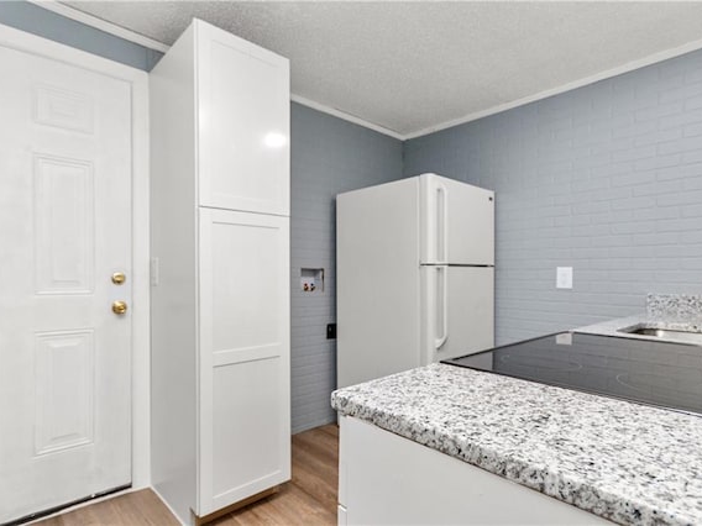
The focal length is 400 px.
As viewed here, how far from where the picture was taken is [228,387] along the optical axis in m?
1.72

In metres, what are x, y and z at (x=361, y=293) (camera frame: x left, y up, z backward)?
(-0.07, -0.20, -2.68)

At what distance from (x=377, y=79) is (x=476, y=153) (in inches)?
38.5

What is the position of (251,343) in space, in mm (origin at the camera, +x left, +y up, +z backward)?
(451, -365, -1808)

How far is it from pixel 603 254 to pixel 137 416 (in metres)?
2.65

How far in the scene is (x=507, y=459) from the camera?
502 millimetres

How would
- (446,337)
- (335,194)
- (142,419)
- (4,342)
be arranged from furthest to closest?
(335,194)
(446,337)
(142,419)
(4,342)

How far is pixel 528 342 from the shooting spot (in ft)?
4.14

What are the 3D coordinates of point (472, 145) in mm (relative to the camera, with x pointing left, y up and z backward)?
(-902, 878, -3014)

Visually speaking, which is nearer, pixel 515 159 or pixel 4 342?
pixel 4 342

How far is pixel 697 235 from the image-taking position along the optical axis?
2.06 meters

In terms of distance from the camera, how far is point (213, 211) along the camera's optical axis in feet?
5.48

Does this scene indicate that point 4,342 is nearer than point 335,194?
Yes

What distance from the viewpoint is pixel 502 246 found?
9.29ft

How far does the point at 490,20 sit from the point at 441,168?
4.51 ft

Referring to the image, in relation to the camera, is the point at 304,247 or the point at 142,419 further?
the point at 304,247

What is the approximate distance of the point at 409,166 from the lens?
3.45m

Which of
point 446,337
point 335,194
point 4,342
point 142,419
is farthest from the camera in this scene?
point 335,194

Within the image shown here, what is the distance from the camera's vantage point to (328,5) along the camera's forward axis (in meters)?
1.76

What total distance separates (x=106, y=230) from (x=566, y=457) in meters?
2.00

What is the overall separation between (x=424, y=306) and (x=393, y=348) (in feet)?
1.12

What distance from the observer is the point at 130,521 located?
1.70 meters

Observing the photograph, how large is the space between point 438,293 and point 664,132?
1.45 metres
